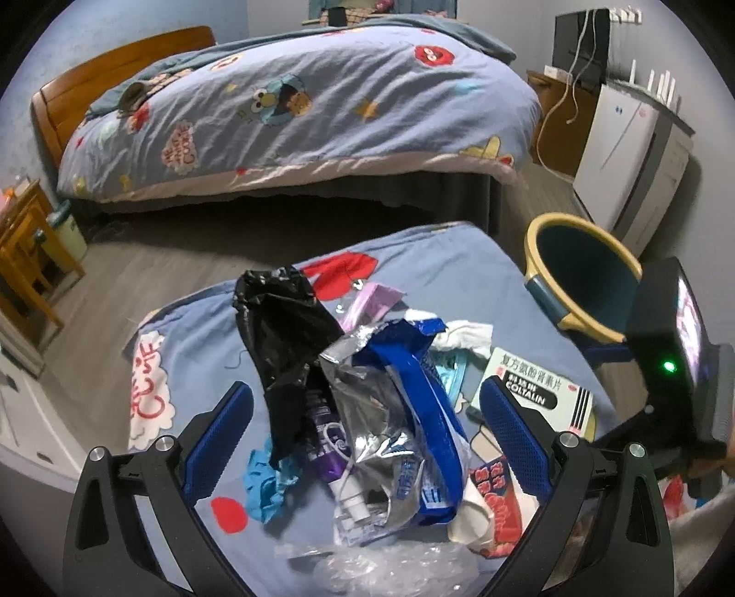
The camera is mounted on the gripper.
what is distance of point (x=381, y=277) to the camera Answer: 13.2 in
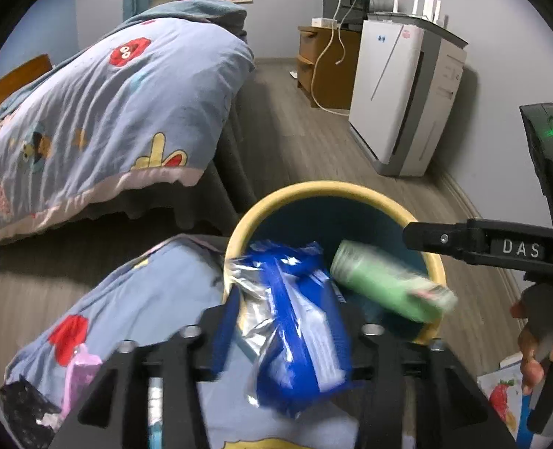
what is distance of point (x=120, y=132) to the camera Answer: 8.6 in
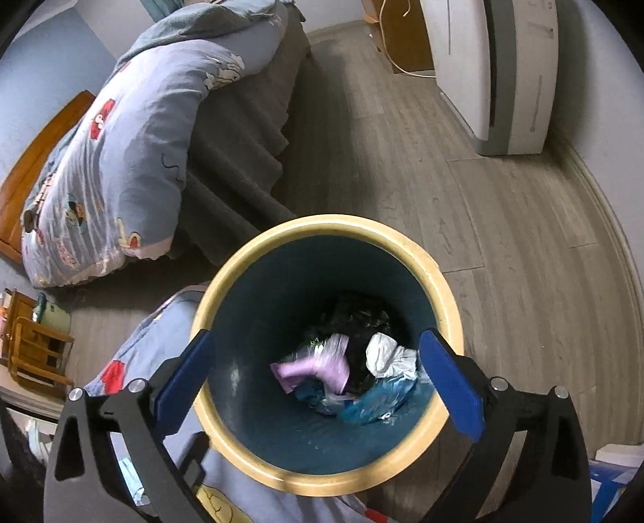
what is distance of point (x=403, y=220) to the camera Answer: 20.6 in
